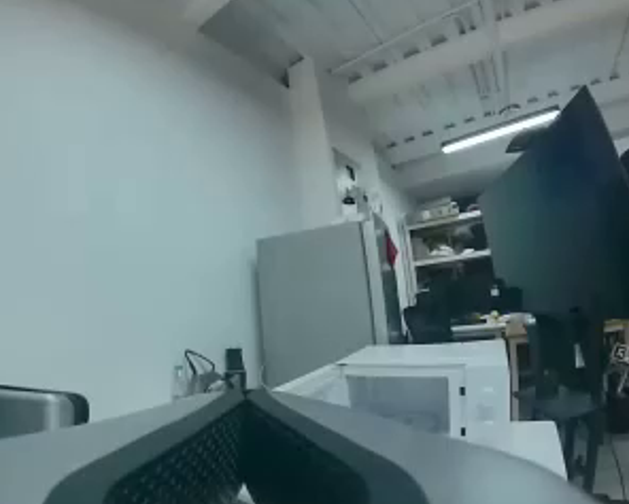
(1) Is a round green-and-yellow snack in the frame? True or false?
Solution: False
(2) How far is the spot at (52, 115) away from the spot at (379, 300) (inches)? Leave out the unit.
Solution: 55.4
